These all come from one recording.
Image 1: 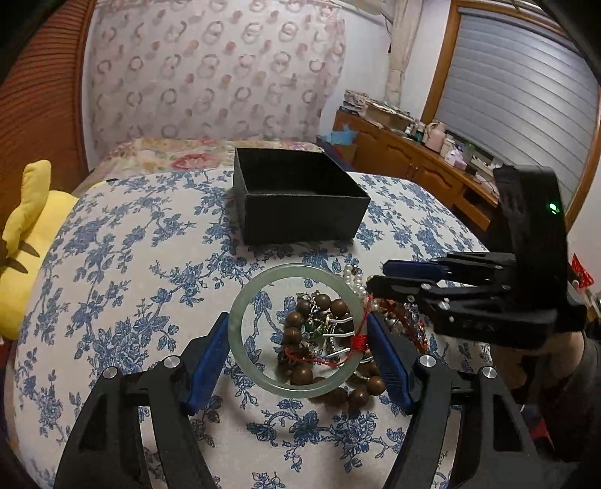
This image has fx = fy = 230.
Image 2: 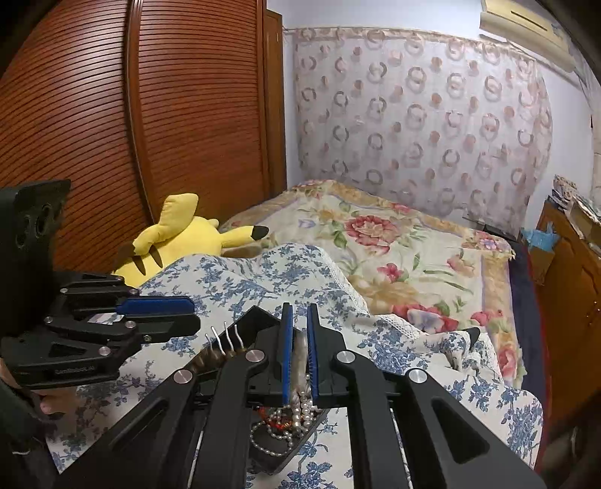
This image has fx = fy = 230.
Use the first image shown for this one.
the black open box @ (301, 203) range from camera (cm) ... 21
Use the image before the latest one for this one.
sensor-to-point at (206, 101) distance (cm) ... 153
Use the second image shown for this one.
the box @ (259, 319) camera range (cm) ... 25
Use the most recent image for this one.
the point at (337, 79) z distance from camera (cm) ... 156
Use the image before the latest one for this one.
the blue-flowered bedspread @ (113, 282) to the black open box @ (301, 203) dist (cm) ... 19
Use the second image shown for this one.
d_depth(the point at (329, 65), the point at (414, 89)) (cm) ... 21
